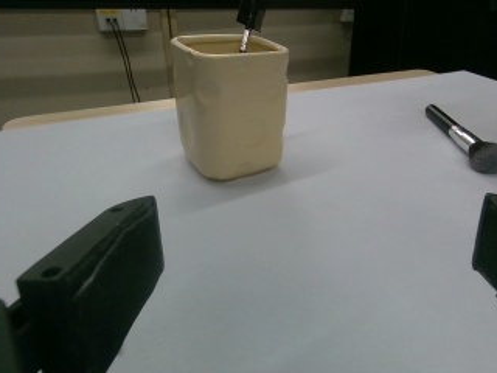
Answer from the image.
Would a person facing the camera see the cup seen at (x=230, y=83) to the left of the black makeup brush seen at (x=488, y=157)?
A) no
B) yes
A)
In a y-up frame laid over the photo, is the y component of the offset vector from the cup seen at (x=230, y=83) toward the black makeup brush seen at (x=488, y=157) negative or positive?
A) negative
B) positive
A)
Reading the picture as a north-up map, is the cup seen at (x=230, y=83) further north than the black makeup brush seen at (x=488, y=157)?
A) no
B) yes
B)
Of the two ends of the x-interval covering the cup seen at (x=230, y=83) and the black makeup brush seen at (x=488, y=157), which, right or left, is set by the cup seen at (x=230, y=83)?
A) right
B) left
B)
